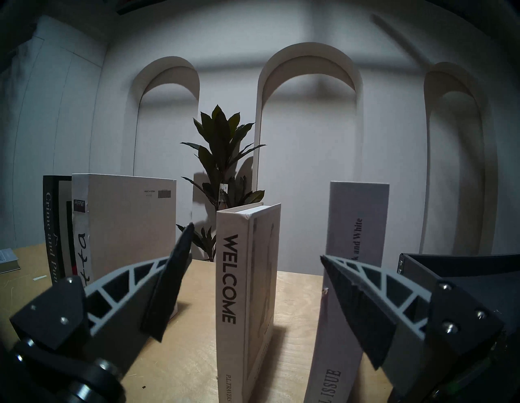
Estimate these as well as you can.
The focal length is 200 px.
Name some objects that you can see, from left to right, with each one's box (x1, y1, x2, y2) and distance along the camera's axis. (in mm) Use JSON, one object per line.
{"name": "white book", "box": [72, 174, 176, 286], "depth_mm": 241}
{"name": "green potted plant", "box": [181, 105, 266, 262], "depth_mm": 1272}
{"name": "white book", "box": [215, 202, 281, 403], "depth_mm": 166}
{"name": "grey book", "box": [304, 182, 389, 403], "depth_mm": 135}

